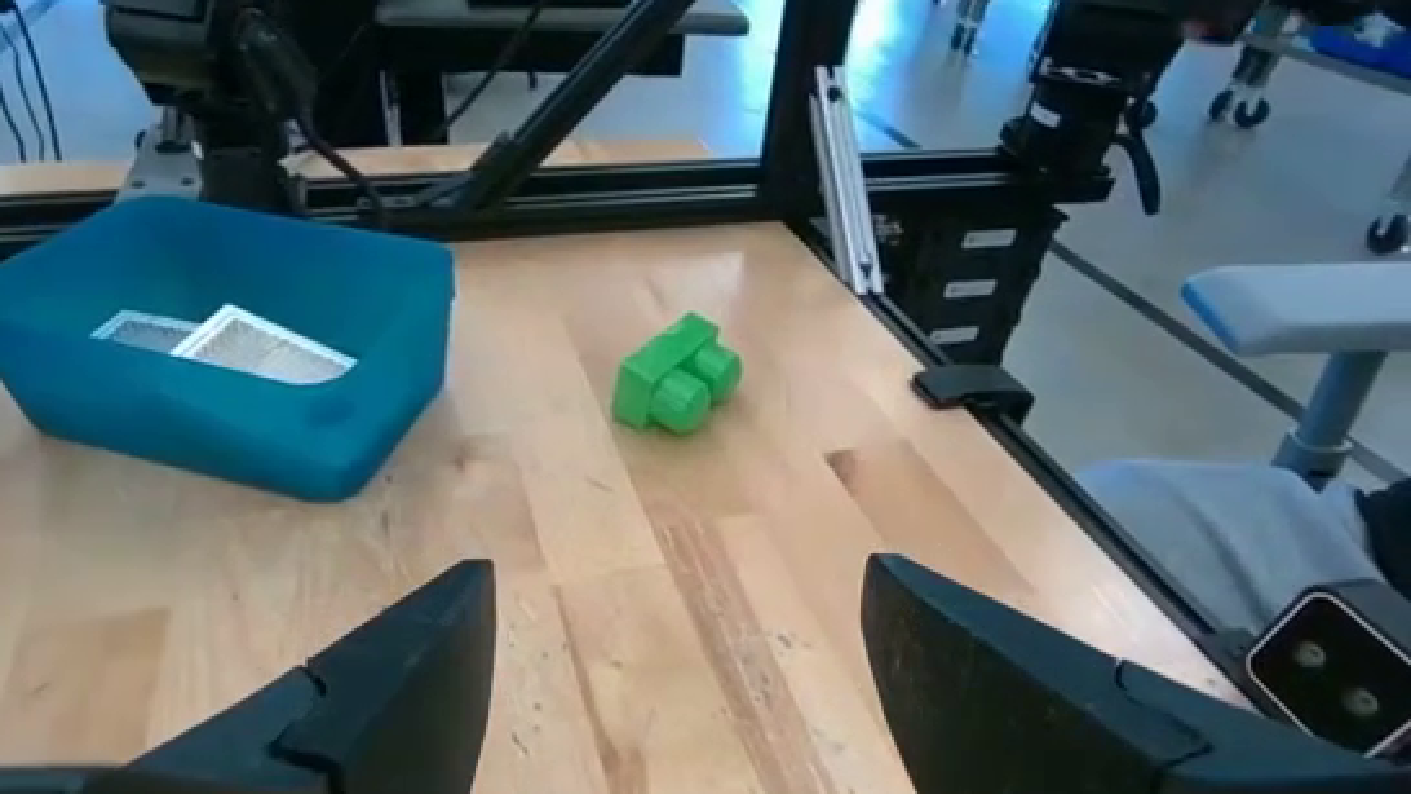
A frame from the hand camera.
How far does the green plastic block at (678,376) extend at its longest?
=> 6.2 centimeters.
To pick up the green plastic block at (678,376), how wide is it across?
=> 4.4 centimeters.
